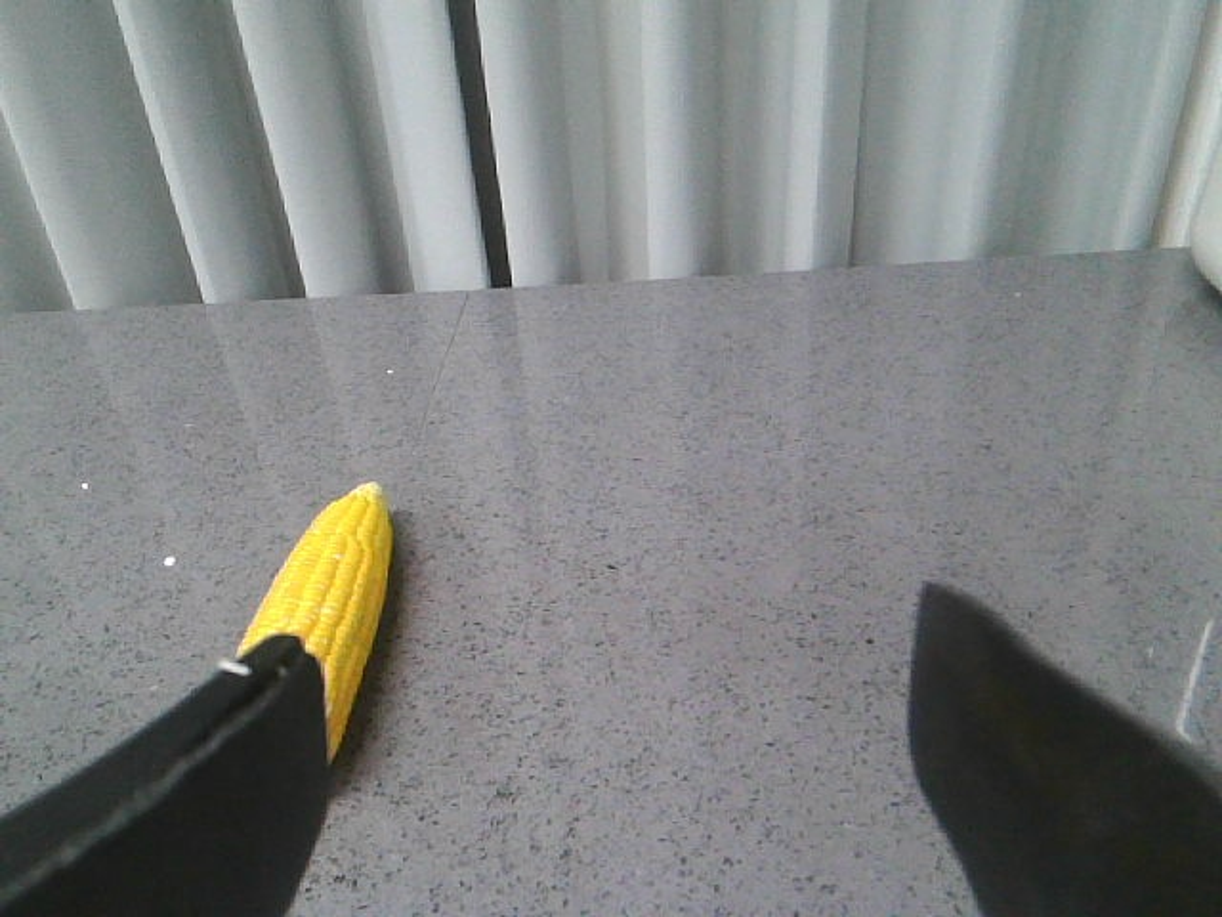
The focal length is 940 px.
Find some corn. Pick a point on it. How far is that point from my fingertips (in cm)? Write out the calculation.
Where the fingertips would meet: pixel (629, 694), depth ≈ 11.7 cm
Corn: pixel (335, 585), depth ≈ 39.8 cm
Ahead = object depth - fingertip depth = 39.8 - 11.7 = 28.1 cm
Right of the fingertips ≈ -11.7 cm
Down from the fingertips ≈ 3.1 cm
Straight-line distance = √(ahead² + right² + down²) = √(28.1² + (-11.7)² + 3.1²) = 30.6 cm
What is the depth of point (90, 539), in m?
0.51
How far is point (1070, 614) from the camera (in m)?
0.42
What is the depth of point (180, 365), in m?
0.69
